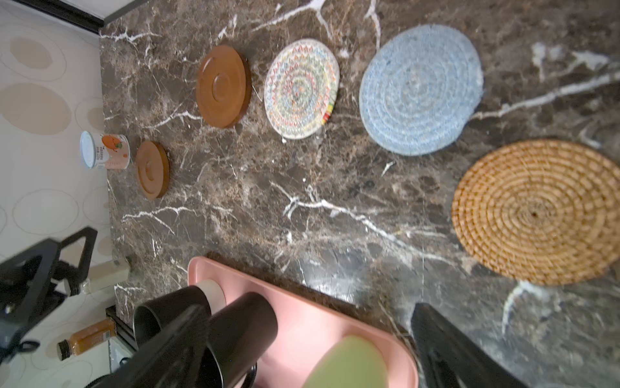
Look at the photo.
The brown disc at (x=224, y=77) — how far ahead of the fingertips along the approach axis? Roughly is fine.
Answer: roughly 0.30 m
How far ahead of the fingertips is the whitish woven coaster at (x=302, y=80), measured along the gripper's pointing direction? Roughly is fine.
Answer: roughly 0.23 m
From the hand camera, give the brown disc at (x=224, y=77)'s vertical offset from the gripper centerline. Roughly is fine.
Answer: up by 0.09 m
